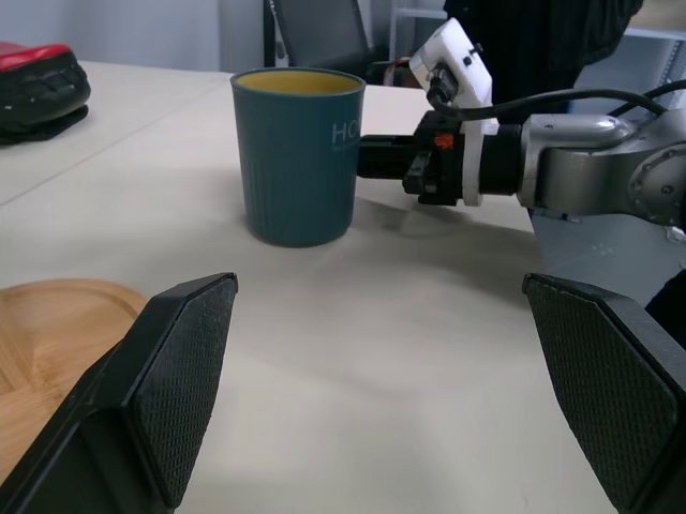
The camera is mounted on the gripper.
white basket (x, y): not in frame
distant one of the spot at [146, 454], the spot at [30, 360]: the spot at [30, 360]
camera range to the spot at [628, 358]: 6.5 cm
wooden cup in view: false
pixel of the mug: [299, 149]
